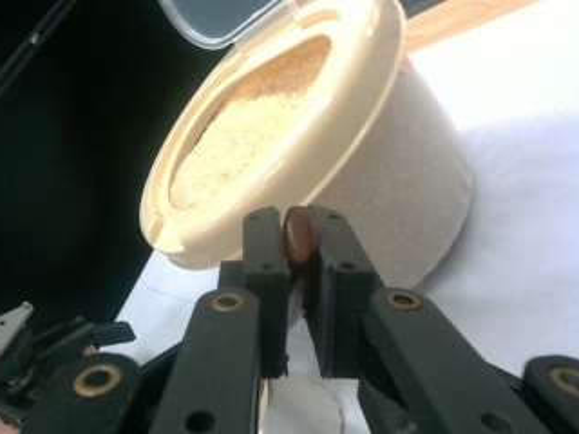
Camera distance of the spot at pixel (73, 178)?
110 cm

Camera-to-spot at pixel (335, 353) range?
8 cm

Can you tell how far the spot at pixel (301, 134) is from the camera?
16 cm

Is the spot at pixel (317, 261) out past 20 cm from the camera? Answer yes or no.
no

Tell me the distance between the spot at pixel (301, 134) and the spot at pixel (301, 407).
15 cm

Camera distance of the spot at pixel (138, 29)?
125 cm

